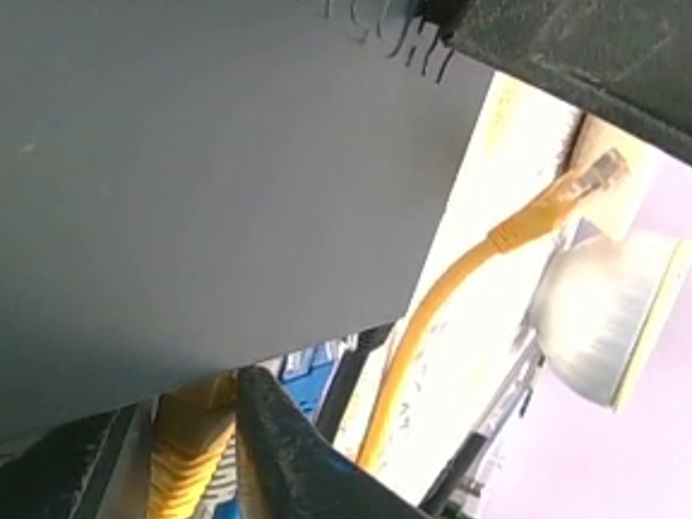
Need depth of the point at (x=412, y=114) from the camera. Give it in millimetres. ~150 mm
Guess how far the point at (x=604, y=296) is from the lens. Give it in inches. ~24.2 in
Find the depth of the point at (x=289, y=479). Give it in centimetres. ~9.3 cm
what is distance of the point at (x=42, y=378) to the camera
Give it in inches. ~3.2 in
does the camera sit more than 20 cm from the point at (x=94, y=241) No
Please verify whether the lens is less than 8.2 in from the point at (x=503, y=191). No
